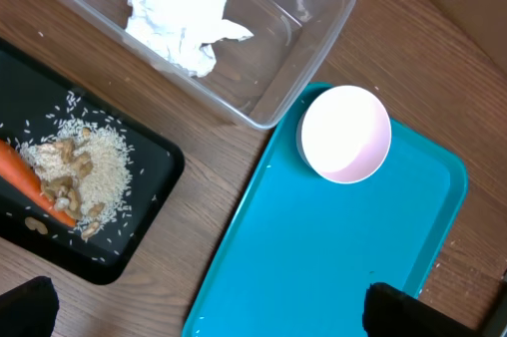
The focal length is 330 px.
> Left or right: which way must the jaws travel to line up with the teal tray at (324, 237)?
Right
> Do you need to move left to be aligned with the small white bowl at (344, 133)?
No
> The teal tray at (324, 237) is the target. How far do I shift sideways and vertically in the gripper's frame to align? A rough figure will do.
0.16 m to the right, 0.20 m down
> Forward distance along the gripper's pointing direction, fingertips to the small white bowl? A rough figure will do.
Around 0.35 m
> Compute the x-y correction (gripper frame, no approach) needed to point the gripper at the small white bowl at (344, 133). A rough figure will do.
0.18 m to the right, 0.06 m down
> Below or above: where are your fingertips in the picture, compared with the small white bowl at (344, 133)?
Below
